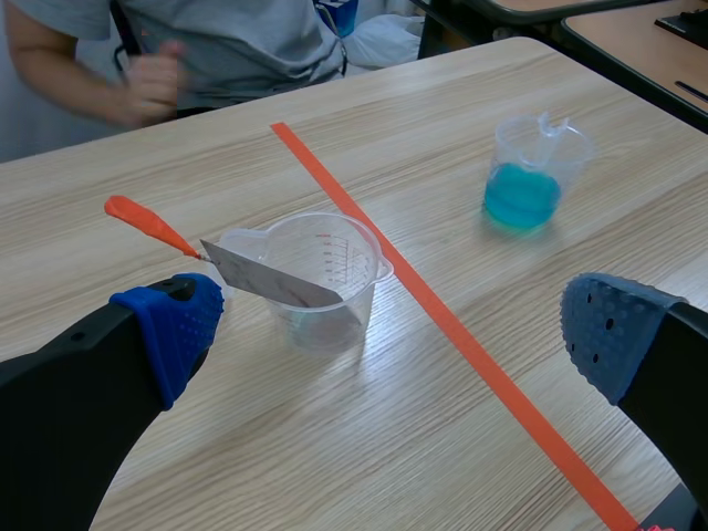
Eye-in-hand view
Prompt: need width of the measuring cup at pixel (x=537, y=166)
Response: Around 8.3 centimetres.

